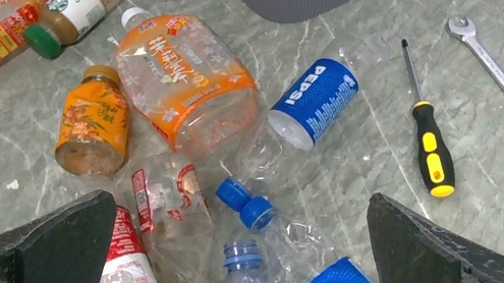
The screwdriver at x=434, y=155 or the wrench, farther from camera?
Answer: the wrench
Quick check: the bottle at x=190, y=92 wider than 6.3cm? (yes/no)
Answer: yes
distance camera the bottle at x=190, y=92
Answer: 40.6cm
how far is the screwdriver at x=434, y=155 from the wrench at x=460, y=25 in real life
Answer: 20.0cm
